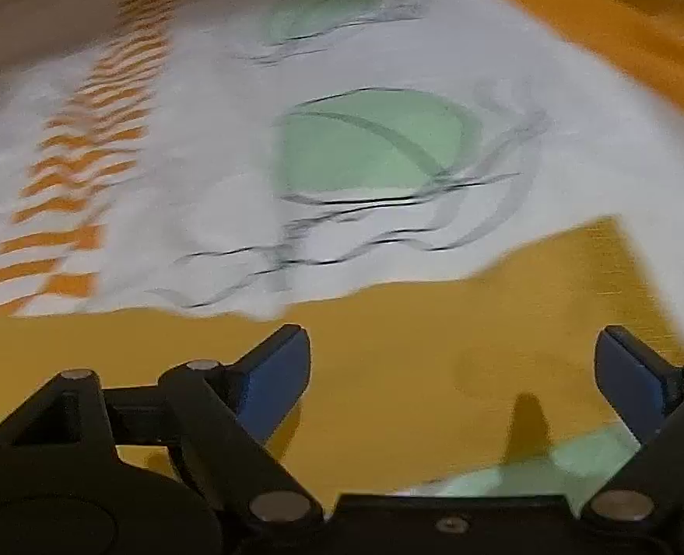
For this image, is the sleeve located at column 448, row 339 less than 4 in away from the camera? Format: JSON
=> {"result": false}
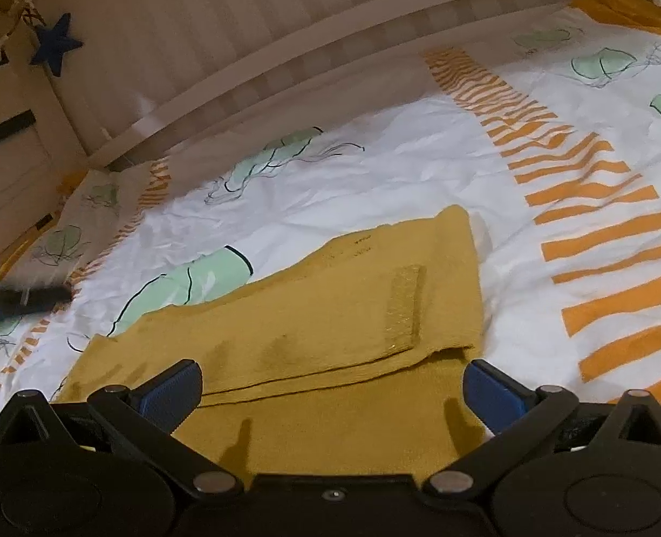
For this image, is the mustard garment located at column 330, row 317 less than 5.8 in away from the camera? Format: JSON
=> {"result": false}
